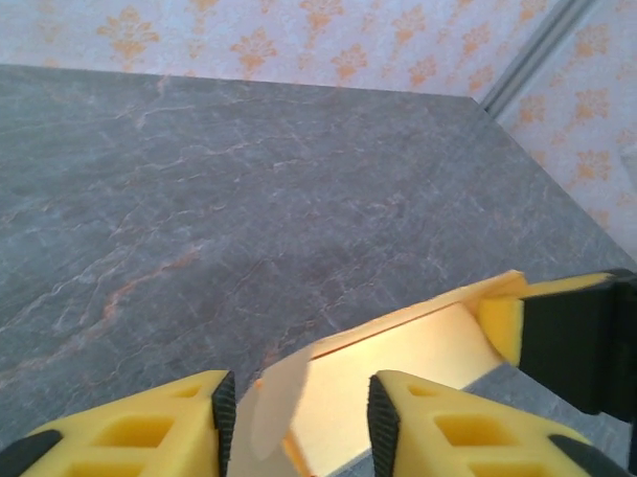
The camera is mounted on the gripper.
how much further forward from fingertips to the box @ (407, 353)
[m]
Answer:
0.079 metres in the pointing direction.
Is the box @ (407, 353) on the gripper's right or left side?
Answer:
Going by the photo, right.
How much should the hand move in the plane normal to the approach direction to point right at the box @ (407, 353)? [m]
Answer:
Move the gripper 0.048 metres right and 0.059 metres down.
